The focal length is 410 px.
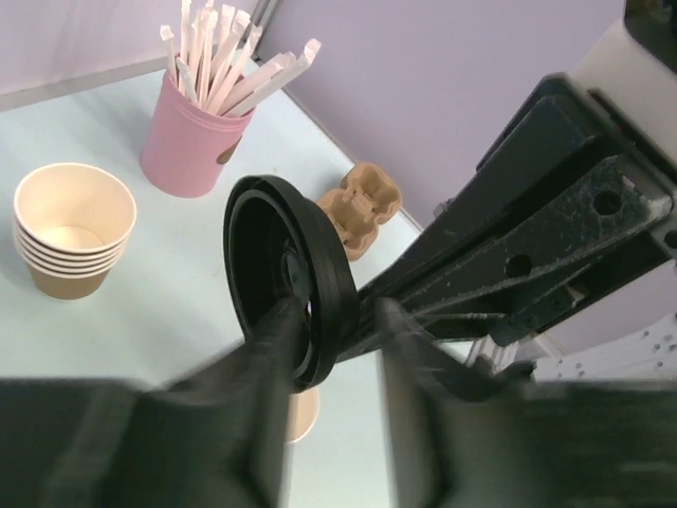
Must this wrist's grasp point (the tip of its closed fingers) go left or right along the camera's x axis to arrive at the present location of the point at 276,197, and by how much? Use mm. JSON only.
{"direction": "left", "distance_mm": 23}

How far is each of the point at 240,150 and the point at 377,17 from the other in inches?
13.54

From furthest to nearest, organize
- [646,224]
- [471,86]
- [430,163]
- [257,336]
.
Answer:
[430,163] → [471,86] → [646,224] → [257,336]

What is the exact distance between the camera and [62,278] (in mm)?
366

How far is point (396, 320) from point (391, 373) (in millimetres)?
15

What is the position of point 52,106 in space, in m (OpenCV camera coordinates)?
(-0.372, -0.194, 0.525)

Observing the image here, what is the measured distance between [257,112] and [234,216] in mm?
608

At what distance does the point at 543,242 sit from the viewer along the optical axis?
14.1cm

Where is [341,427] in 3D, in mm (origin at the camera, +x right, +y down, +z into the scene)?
(-1, 219, 533)

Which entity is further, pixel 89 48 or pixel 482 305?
pixel 89 48

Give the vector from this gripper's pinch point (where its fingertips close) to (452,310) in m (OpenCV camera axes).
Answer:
(0.050, 0.005, 0.030)

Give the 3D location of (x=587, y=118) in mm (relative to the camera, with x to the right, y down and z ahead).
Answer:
(80, -46, 134)

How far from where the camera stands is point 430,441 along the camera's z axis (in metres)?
0.07

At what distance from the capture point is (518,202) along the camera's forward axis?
147mm

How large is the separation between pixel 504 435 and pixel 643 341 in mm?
526

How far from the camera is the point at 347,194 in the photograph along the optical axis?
2.179ft

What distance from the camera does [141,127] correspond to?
58.3 cm

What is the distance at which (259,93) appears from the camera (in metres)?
0.46

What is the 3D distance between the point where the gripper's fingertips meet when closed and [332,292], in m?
0.005

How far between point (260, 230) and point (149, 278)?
35.2cm

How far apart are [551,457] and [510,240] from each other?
0.12 metres

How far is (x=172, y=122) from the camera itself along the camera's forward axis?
1.566 ft

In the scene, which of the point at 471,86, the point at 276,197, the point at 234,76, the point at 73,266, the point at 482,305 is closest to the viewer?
the point at 276,197

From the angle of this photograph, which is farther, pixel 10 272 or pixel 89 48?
pixel 89 48

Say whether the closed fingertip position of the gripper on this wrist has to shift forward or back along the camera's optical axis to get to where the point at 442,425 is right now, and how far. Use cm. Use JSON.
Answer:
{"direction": "back", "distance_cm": 8.9}

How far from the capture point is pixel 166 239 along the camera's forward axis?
1.721 feet

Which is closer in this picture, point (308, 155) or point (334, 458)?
point (334, 458)
